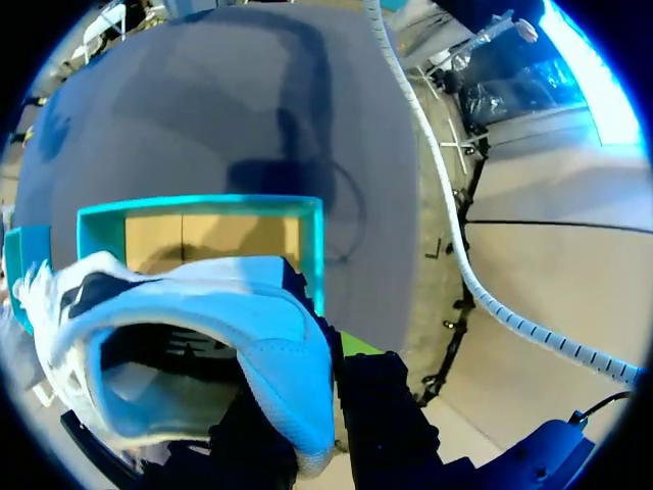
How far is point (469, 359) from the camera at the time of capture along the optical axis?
4.121 ft

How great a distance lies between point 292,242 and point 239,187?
13.3 centimetres

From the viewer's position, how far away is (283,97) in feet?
1.102

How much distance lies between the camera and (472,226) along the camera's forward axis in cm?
121.5

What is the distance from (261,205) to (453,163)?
167.5cm

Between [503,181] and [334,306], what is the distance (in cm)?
149.0

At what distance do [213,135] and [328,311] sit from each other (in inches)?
15.46

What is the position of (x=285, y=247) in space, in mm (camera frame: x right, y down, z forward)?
(-67, -4, 360)

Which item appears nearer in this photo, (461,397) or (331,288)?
(331,288)

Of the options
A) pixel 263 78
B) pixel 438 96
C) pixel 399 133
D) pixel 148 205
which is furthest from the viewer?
pixel 438 96

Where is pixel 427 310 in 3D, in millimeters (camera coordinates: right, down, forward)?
(743, 445, 1405)

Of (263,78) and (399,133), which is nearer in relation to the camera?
(263,78)

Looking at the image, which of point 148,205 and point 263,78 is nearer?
point 148,205

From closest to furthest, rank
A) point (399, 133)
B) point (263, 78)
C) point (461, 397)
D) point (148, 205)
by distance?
point (148, 205), point (263, 78), point (399, 133), point (461, 397)

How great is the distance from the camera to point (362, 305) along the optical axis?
15.91 inches

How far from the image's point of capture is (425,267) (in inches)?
53.76

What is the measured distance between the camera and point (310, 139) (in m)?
0.356

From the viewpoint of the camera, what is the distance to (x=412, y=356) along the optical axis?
141.3 cm

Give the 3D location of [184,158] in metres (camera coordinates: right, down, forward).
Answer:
(-0.257, -0.166, 0.307)

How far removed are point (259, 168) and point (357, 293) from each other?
0.288m

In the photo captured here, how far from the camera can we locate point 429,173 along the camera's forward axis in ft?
4.302

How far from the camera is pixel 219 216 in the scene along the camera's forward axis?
1.085 feet

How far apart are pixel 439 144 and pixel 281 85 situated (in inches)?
56.90
